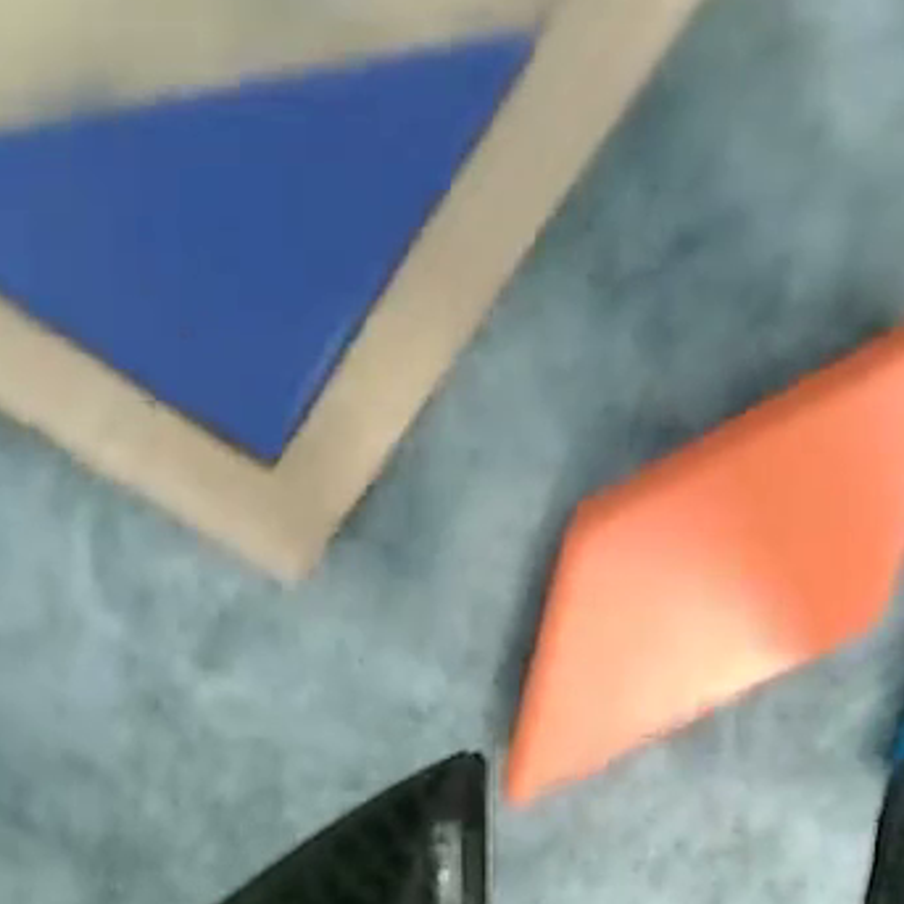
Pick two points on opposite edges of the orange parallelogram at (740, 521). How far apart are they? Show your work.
Physical size ~ 2.7 cm
Endpoints: (696, 441), (814, 655)
Size in the image = sqrt((814 - 696)**2 + (655 - 441)**2) = 244 px
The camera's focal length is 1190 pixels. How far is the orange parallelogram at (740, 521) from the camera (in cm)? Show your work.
Depth = focal length * physical size / size in the image = 1190 * 2.7 / 244 = 13.2 cm
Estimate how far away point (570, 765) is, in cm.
13.4
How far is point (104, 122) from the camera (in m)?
0.108
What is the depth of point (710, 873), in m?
0.151
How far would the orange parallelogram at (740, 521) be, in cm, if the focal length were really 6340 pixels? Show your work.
Depth = focal length * physical size / size in the image = 6340 * 2.7 / 244 = 70.2 cm
